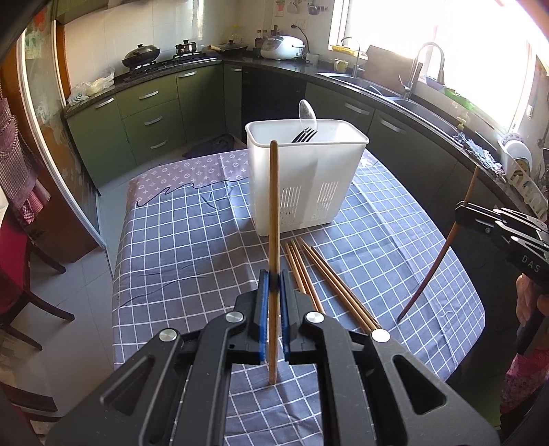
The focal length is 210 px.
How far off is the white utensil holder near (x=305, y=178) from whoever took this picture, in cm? 24.6 cm
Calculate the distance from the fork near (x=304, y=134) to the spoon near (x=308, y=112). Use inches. 1.3 in
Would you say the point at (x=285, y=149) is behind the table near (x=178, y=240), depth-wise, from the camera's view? No
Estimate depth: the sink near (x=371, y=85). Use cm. 89.8 cm
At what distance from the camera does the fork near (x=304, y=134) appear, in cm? 25.4 cm
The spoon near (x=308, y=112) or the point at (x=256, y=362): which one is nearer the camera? The point at (x=256, y=362)
